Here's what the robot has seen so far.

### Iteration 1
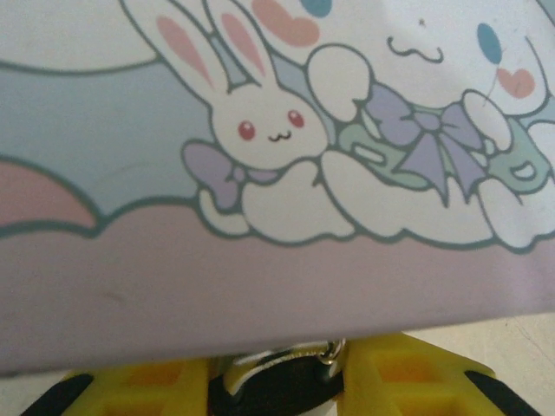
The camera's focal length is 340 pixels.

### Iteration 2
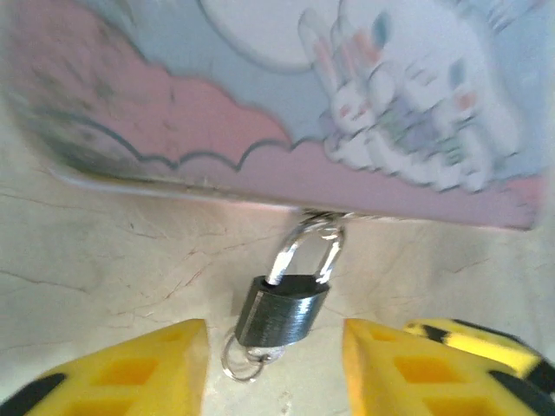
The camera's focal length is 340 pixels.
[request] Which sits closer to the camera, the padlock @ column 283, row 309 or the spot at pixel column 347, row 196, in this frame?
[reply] spot at pixel column 347, row 196
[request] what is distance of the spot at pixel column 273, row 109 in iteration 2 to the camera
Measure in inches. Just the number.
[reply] 2.9
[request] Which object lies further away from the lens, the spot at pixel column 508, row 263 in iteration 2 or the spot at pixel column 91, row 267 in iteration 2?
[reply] spot at pixel column 508, row 263 in iteration 2
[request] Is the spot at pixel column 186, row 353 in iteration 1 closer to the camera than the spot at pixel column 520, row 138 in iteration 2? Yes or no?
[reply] yes
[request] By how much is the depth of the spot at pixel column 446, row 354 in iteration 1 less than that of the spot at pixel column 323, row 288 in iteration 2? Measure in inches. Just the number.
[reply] 2.5
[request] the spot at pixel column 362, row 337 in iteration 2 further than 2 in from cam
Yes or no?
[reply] yes
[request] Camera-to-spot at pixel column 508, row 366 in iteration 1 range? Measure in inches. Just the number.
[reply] 5.3
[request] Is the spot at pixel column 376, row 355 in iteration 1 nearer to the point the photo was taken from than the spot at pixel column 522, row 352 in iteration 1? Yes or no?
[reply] yes
